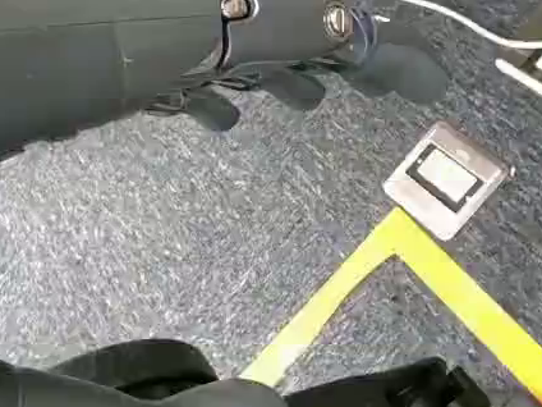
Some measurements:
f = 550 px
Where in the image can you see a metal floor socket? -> (445, 179)
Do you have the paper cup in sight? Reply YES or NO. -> NO
